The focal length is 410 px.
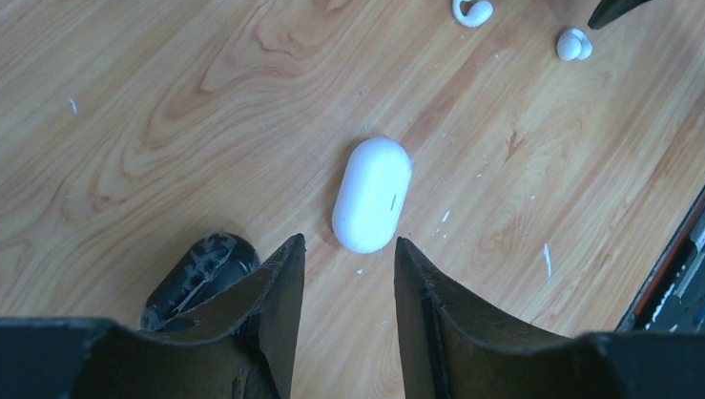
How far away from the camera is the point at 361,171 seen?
0.751 ft

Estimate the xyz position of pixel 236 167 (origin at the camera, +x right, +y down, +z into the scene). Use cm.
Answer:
(-6.3, -1.7, 22.2)

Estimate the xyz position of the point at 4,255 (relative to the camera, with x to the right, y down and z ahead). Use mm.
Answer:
(-158, 25, 186)

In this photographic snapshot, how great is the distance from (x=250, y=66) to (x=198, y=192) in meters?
0.072

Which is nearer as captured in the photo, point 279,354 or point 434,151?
point 279,354

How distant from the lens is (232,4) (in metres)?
0.212

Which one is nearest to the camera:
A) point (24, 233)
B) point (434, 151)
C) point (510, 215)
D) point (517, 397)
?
point (517, 397)

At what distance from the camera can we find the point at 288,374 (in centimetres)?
11.2

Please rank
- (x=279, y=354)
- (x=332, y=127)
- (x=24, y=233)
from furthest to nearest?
(x=332, y=127)
(x=24, y=233)
(x=279, y=354)

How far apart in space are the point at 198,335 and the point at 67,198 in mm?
171

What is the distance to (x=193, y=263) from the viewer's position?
0.650 feet

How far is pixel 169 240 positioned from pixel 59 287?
5.3 centimetres

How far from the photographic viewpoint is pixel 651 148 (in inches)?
14.10

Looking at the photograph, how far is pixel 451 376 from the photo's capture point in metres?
0.067

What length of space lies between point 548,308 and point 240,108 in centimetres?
27.7

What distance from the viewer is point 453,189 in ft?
0.917

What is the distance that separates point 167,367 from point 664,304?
47.9 centimetres

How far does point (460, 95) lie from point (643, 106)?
0.192 meters

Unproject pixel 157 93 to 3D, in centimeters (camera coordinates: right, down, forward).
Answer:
(-9.7, -5.3, 20.3)

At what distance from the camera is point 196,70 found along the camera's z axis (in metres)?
0.209

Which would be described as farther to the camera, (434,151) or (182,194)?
(434,151)

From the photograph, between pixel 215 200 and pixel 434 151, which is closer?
pixel 215 200

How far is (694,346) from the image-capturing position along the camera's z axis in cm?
3.5
